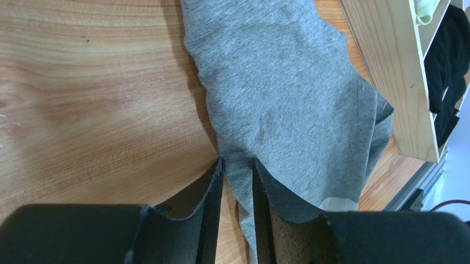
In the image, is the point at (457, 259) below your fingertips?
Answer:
yes
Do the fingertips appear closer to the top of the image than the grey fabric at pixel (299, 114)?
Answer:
no
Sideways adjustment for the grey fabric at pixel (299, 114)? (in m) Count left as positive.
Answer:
-0.047
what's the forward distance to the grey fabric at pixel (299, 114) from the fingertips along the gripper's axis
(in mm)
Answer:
49
